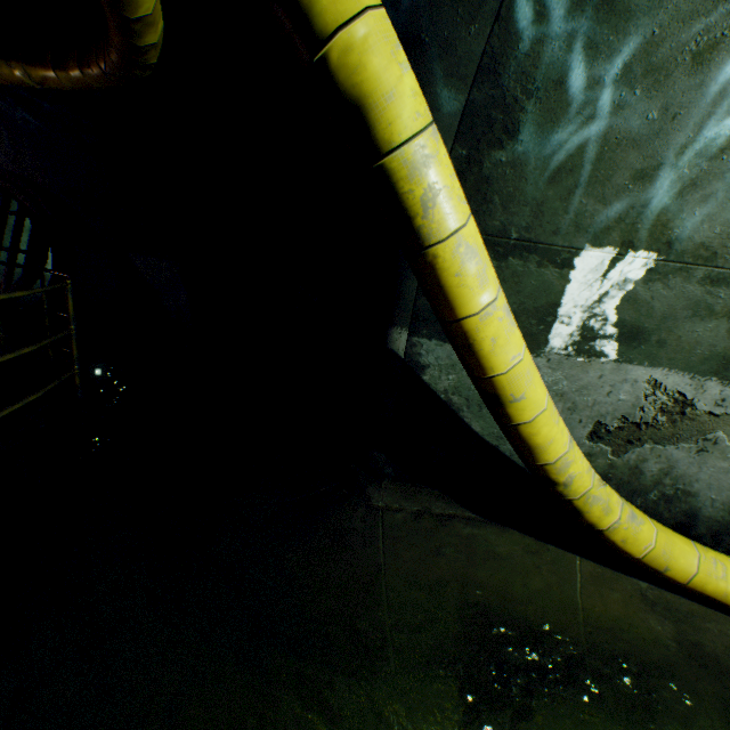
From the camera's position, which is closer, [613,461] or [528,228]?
[528,228]

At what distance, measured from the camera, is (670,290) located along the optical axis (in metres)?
3.06

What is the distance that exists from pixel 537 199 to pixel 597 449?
245cm

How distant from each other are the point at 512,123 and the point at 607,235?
1219 mm

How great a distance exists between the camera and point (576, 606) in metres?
3.28

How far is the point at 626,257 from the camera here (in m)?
3.04

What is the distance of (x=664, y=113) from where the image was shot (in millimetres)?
2383

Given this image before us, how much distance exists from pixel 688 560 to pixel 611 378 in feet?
5.43

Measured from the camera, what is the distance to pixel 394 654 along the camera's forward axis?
274cm

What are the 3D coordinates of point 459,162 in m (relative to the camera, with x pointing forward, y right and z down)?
(2.72, 0.70, -1.51)

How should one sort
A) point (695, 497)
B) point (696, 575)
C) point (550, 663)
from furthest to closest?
point (695, 497), point (696, 575), point (550, 663)

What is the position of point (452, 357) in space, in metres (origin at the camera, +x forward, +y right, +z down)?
(3.47, 0.83, -0.07)

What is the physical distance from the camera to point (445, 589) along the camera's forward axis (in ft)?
10.8

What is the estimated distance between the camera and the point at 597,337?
131 inches

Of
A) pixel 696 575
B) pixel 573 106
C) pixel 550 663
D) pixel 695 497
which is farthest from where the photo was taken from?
pixel 695 497

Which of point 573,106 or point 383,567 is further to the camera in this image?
point 383,567

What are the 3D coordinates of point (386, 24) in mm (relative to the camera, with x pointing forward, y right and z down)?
(1569, 91, -1464)

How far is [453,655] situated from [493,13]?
4267 mm

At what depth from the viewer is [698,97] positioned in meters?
2.29

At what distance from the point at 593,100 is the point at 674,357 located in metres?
2.24

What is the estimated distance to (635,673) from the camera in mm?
2842

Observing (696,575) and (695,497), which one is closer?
(696,575)

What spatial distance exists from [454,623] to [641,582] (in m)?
1.90
